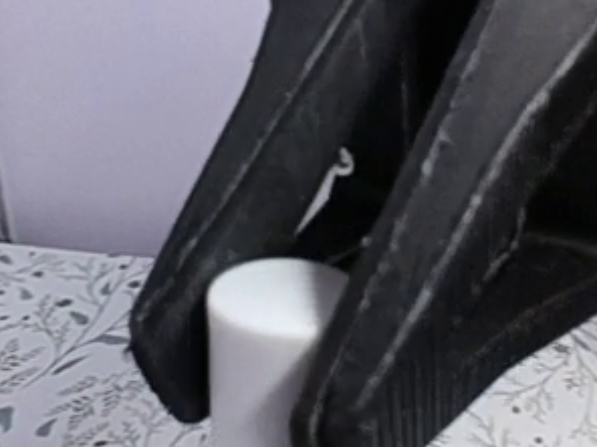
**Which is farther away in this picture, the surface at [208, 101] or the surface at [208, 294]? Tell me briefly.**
It would be the surface at [208, 101].

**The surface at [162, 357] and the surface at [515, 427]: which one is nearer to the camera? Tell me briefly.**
The surface at [162, 357] is closest.

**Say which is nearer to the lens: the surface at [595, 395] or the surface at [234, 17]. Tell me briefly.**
The surface at [595, 395] is closer to the camera.

